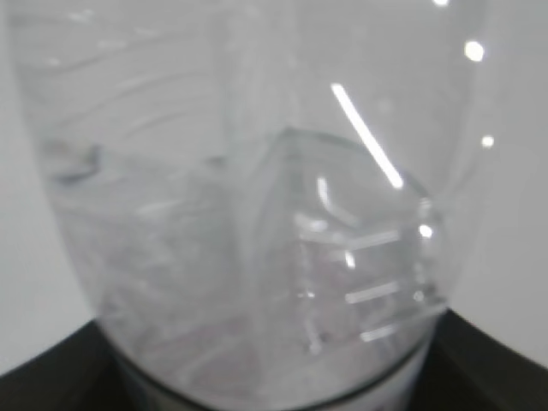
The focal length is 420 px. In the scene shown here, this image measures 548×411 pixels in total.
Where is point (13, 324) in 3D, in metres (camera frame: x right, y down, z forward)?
(-0.204, 0.105, 0.329)

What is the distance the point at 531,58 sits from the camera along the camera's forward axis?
0.351m

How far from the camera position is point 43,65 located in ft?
1.086

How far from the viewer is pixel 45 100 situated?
0.329m

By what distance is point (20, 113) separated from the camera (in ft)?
1.115

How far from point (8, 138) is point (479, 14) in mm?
403

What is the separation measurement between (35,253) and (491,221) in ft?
1.197

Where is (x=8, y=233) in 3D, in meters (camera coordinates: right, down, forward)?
(-0.206, 0.033, 0.326)

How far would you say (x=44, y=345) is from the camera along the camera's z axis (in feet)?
1.194

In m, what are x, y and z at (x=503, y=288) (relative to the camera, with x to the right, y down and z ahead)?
(0.160, 0.069, 0.297)

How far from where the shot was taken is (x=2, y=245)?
320 millimetres

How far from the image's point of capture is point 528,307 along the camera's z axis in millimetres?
296

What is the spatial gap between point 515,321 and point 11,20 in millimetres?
434

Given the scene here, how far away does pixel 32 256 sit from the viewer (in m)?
0.354

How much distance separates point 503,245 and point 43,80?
1.208 ft

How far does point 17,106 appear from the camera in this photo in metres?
0.338
